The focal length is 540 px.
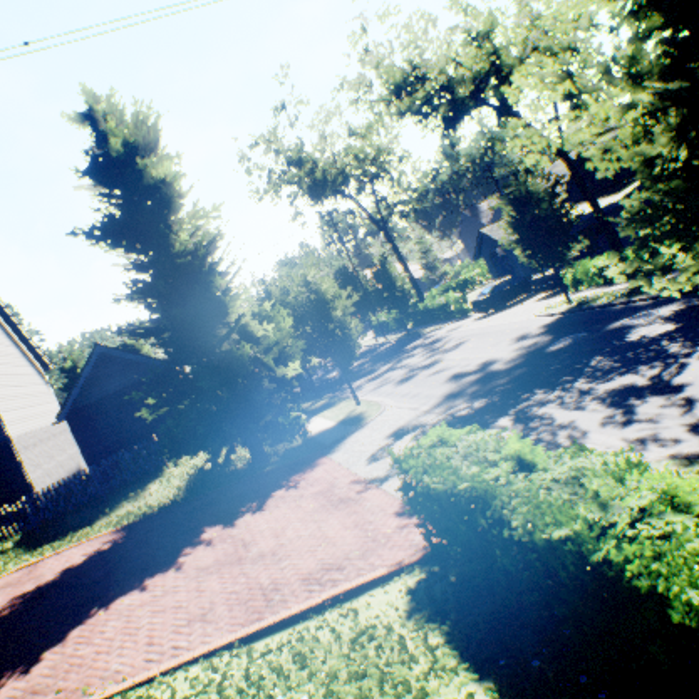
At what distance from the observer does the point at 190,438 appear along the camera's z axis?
697 inches

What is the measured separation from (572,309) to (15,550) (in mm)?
23499

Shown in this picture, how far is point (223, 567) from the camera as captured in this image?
420 inches

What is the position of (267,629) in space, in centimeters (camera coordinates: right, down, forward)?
(-124, 411, 787)

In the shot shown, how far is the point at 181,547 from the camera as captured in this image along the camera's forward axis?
12.7 meters

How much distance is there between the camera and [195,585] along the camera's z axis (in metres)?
10.1

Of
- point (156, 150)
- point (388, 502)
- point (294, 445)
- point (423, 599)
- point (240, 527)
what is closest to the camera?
point (423, 599)

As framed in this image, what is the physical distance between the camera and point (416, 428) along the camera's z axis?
16164 mm

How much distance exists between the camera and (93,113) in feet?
57.0

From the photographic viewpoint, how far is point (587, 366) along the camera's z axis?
15333 millimetres

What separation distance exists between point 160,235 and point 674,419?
1471 centimetres

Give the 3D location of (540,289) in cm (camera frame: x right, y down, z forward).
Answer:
(1043, -340, 3132)

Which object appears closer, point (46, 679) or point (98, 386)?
point (46, 679)

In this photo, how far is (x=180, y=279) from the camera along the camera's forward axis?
667 inches

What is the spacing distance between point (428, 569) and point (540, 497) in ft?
11.6

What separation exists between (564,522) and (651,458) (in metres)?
4.90

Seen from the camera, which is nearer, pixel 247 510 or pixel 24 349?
pixel 247 510

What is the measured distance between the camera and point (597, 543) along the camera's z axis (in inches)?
182

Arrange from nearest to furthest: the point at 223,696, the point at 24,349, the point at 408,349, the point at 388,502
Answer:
the point at 223,696 → the point at 388,502 → the point at 24,349 → the point at 408,349

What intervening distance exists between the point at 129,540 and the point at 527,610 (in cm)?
1170

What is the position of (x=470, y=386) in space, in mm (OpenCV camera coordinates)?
(3912, 1211, 18546)

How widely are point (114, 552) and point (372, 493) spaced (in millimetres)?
7265

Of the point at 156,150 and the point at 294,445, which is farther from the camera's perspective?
the point at 294,445
